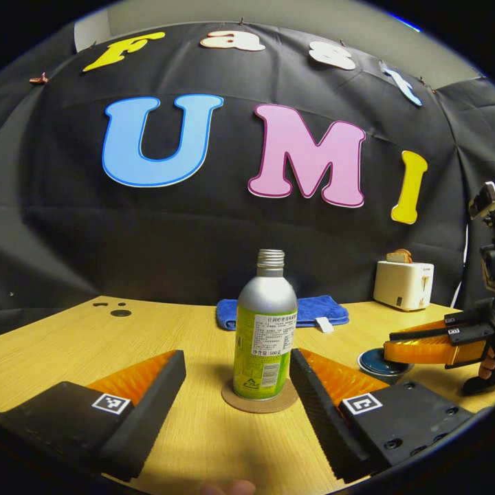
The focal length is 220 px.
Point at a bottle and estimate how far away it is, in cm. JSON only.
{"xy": [267, 298], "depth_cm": 21.1}
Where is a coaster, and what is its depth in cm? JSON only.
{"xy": [280, 403], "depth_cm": 20.2}
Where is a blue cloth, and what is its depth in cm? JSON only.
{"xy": [319, 306], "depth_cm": 54.5}
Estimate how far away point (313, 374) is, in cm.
10.2
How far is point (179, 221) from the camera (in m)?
0.566
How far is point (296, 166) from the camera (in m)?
0.562
